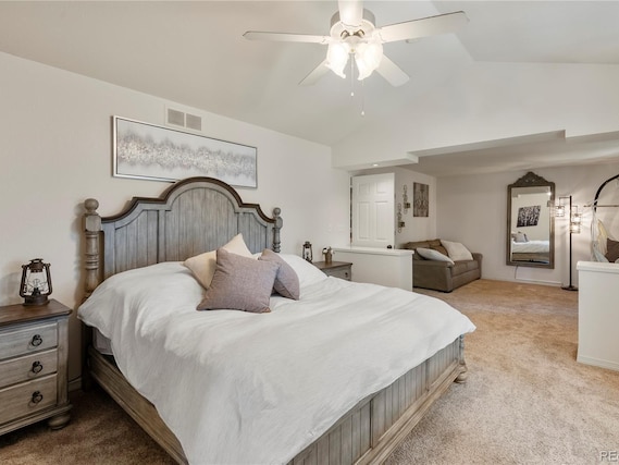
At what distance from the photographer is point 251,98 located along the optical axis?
10.1 feet

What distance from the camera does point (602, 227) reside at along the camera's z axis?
15.2 feet

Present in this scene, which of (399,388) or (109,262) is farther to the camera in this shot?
(109,262)

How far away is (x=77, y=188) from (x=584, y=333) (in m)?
4.32

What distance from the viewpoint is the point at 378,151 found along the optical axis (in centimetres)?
406

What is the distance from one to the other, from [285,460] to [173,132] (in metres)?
2.73

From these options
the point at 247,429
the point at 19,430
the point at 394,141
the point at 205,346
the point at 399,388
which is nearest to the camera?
the point at 247,429

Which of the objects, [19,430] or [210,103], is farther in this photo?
[210,103]

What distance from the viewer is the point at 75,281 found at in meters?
2.39

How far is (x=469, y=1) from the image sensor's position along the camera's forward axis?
2.15 m

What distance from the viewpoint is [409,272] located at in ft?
13.6

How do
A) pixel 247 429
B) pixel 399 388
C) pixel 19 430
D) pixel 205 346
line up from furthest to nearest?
pixel 19 430
pixel 399 388
pixel 205 346
pixel 247 429

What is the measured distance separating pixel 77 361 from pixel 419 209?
616cm

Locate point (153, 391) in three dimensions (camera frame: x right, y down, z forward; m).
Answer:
(-0.71, 0.73, 1.46)

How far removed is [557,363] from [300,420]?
8.88ft

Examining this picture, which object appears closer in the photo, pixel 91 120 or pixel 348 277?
pixel 91 120

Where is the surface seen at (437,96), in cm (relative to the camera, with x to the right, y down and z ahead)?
(145, -153, 344)

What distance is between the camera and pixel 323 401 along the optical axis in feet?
3.77

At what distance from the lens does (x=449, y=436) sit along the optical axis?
5.74ft

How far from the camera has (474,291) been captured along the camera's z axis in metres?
5.39

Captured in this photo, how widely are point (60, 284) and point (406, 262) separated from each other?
356 cm

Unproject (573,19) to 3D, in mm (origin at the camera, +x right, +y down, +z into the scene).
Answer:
(1800, -1450, 2037)

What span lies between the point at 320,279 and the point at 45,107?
7.94 feet
